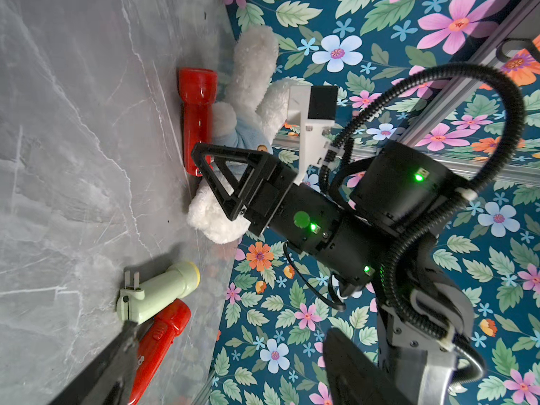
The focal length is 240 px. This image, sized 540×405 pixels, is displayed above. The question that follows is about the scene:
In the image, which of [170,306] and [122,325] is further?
[170,306]

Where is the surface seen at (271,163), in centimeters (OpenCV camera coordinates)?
(-0.1, -3.0, 20.2)

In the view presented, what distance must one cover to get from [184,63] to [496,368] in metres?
0.957

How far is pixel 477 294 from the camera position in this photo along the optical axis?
726mm

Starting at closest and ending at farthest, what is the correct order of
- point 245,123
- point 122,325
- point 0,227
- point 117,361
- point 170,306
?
point 117,361
point 0,227
point 122,325
point 170,306
point 245,123

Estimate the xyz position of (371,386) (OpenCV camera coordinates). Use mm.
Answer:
(27, 47, 69)

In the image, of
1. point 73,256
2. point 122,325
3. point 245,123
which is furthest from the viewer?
point 245,123

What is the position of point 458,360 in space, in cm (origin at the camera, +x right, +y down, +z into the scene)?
(16.6, 13.2, 24.0)

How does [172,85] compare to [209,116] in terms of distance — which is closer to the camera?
[172,85]

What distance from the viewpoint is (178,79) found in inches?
10.79

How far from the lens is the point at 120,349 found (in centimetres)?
7.3

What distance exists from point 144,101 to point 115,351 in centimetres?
22.0

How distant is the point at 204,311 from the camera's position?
52.8 centimetres

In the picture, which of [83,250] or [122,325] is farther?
[122,325]

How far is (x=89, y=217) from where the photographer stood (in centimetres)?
18.3

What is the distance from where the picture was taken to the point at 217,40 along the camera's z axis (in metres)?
0.353

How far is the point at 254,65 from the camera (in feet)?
1.130

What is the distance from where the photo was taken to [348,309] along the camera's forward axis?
74.6cm

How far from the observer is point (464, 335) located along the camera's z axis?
212mm

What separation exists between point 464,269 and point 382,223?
699 millimetres

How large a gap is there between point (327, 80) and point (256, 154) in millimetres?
419

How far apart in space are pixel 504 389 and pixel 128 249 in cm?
93.3

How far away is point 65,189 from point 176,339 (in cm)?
34.6
